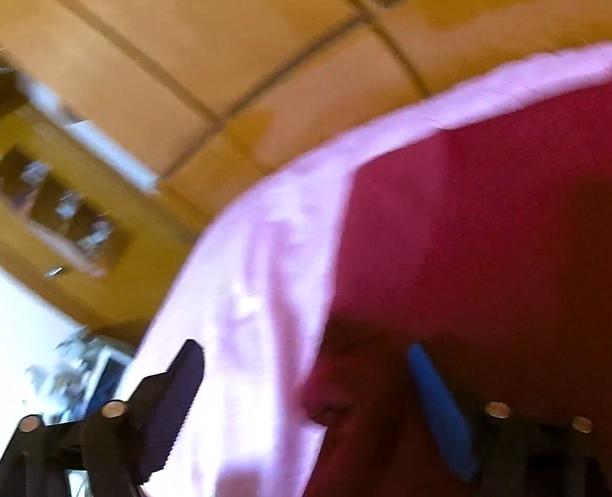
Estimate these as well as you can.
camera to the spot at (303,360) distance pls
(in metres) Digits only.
0.25

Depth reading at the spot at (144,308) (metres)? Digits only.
1.78

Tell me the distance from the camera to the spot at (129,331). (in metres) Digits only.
1.70

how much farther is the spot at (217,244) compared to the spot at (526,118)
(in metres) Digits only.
0.34

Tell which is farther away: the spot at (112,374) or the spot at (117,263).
spot at (117,263)

